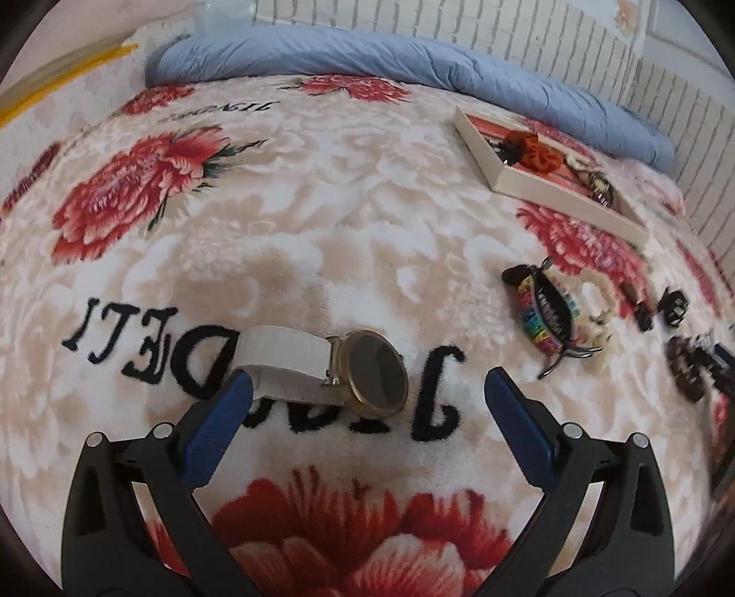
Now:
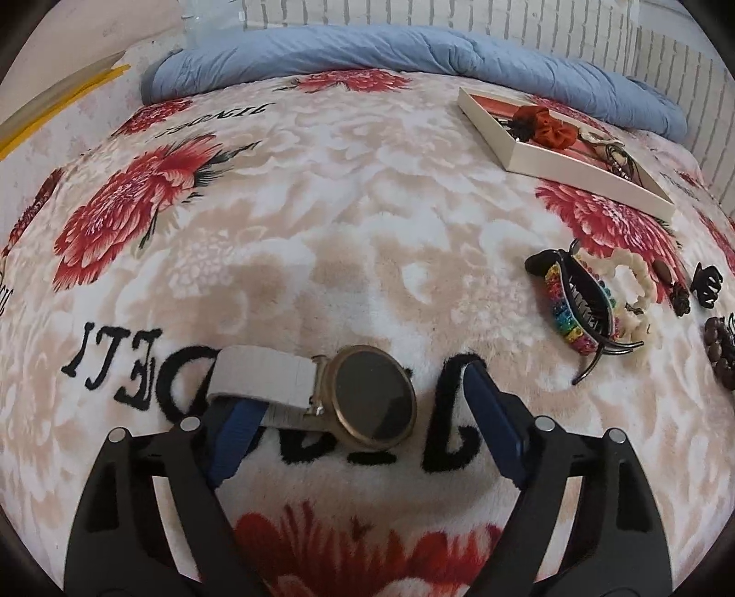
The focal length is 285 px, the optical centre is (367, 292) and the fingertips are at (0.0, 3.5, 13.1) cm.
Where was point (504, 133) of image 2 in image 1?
[493, 155]
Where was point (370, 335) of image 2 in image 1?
[369, 324]
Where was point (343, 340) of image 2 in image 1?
[346, 327]
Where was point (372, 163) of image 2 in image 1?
[373, 174]
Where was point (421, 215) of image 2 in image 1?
[415, 225]
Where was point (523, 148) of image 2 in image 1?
[509, 172]
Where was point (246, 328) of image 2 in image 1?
[257, 312]
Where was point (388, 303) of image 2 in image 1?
[384, 299]
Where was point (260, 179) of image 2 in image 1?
[268, 177]
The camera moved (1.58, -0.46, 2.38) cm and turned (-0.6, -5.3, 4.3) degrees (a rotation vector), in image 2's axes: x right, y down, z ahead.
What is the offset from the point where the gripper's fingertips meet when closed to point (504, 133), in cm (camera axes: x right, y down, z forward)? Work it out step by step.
Match in image 1: (493, 155)
Lens distortion: too large to triangulate
Depth ≈ 23.1 cm
Right of the camera ≈ 13.9 cm
Down from the camera ≈ -16.2 cm
From the fingertips = (right, down, depth) − fingertips = (13.9, -16.2, 23.1) − (0.0, 3.5, 13.1) = (13.9, -19.7, 10.0) cm
Is that point where the fingertips would close? no
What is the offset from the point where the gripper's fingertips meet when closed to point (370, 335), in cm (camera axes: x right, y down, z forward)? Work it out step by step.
Match in image 1: (369, 324)
Lens distortion: small
With the camera's turn undone = (369, 324) rotated by (0.6, 5.3, -4.3) degrees = (398, 320)
Shift in x = 398 − 370 = 28 px
Pixels from centre = 398 − 367 = 31 px
Depth = (focal length × move right − pixels from centre × move ahead) ÷ shift = (285 × 1.58 − 31 × 2.38) ÷ 28 = (450.3 − 73.78) ÷ 28 = 376.52 ÷ 28 = 13.4 cm
Right of the camera = (x − centre x) × depth ÷ focal length = (370 − 367) × 13.4 ÷ 285 = 0.1 cm
Down from the camera = (y − centre y) × depth ÷ focal length = (335 − 292) × 13.4 ÷ 285 = 2.0 cm
From the fingertips = (right, down, depth) − fingertips = (0.1, 2.0, 13.4) − (0.0, 3.5, 13.1) = (0.1, -1.5, 0.3) cm
Is that point where the fingertips would close? maybe
